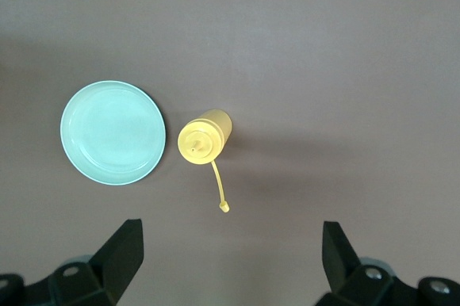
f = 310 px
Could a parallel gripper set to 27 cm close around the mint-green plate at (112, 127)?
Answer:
yes
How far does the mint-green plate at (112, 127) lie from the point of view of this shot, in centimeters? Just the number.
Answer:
58.6
